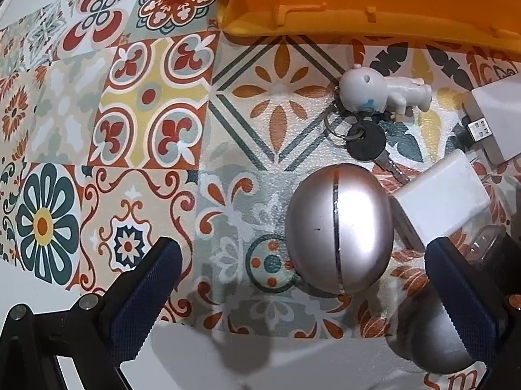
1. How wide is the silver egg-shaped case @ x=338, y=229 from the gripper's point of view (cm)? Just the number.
5.2
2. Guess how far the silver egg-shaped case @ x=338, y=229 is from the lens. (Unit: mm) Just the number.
128
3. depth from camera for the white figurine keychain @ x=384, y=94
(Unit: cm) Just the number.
15.0
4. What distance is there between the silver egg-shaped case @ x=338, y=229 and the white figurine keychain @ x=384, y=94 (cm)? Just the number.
7.4
